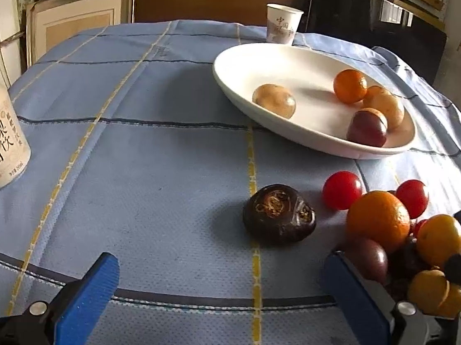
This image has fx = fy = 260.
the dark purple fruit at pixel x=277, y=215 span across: 4.3 cm.
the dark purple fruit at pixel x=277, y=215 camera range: 15.7 cm.
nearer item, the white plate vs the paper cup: The white plate.
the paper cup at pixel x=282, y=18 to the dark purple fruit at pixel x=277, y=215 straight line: 42.3 cm.
